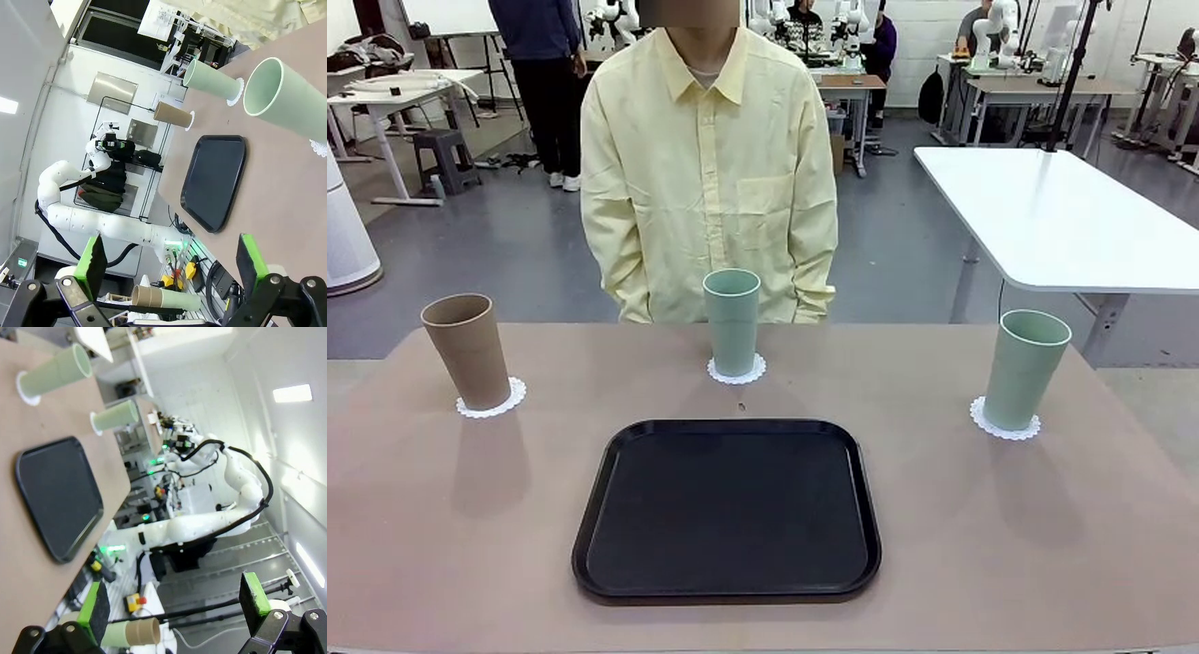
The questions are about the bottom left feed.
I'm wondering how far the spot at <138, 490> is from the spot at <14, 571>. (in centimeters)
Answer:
Around 212.0cm.
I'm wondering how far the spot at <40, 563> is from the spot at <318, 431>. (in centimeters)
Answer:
Around 321.6cm.
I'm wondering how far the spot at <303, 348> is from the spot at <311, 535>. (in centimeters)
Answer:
Around 269.9cm.
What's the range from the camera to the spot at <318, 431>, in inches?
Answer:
Estimated at 103.4in.
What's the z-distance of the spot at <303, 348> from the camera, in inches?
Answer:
That's 89.6in.
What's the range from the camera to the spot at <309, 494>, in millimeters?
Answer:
It's 3150mm away.
